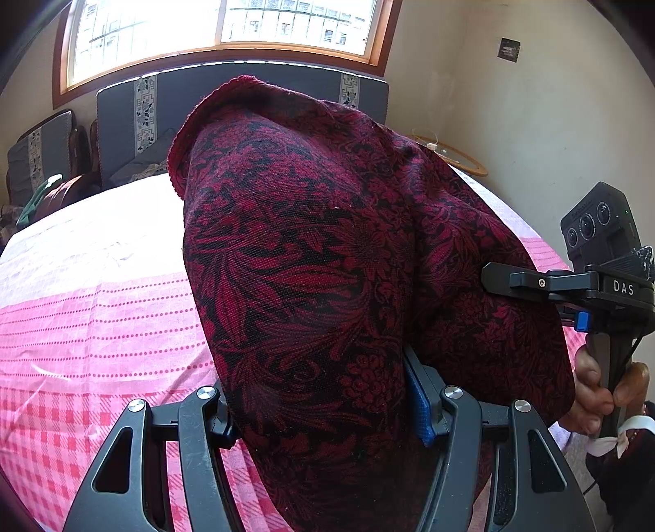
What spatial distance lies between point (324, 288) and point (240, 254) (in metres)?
0.029

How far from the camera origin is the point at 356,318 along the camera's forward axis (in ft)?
0.271

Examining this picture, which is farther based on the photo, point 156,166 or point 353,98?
point 353,98

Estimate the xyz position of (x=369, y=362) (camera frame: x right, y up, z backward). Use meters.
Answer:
(0.014, -0.029, -0.082)

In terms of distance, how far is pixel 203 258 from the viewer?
0.080m

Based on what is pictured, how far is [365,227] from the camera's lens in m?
0.092

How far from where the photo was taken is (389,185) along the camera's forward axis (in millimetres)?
124

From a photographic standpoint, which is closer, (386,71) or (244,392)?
(244,392)

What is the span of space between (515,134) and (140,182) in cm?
184.2

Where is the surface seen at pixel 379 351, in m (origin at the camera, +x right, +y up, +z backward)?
(0.018, -0.026, -0.085)

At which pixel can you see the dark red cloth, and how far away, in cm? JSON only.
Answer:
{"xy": [327, 266], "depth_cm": 8.2}

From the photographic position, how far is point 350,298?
83 millimetres

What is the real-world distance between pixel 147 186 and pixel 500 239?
0.482m

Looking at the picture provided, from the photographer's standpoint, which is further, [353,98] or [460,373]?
[353,98]

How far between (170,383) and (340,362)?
15.3cm

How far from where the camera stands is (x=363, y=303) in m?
0.085

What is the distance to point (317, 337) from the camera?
0.077 metres

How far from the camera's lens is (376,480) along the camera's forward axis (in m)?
0.078
